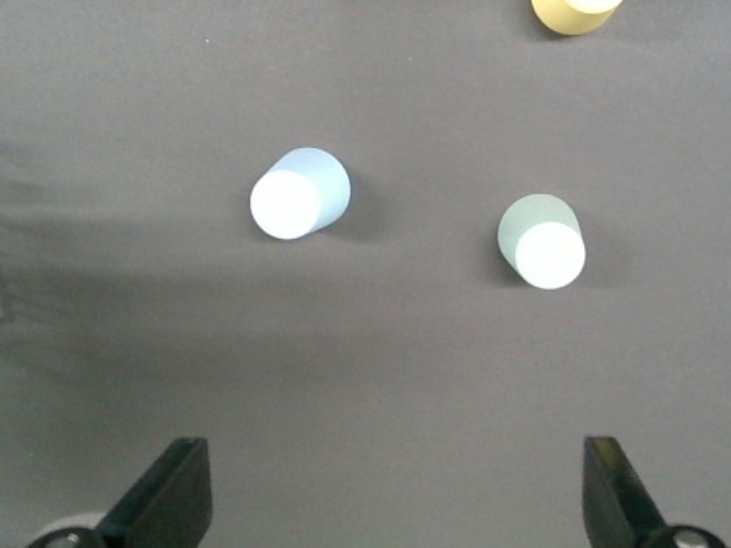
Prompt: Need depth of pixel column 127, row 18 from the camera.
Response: About 58.0 centimeters

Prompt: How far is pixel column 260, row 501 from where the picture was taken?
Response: About 70.2 centimeters

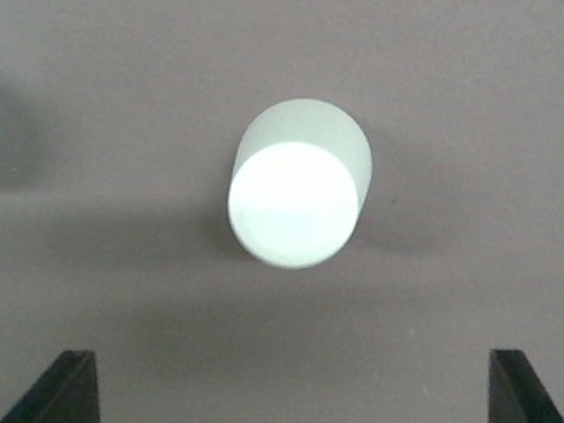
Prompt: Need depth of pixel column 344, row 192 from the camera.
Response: About 28.5 centimeters

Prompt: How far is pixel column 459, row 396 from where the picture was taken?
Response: About 39.8 centimeters

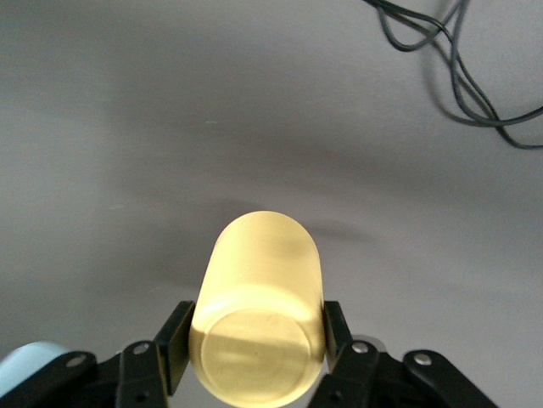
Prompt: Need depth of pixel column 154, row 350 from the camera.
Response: About 11.3 centimeters

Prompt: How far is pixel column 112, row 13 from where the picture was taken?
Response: About 25.7 centimeters

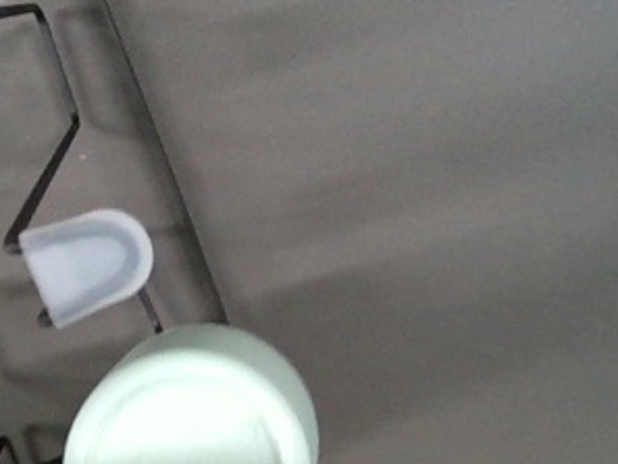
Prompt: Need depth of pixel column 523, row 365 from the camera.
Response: About 35.8 centimeters

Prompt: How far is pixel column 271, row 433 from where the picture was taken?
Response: About 17.5 centimeters

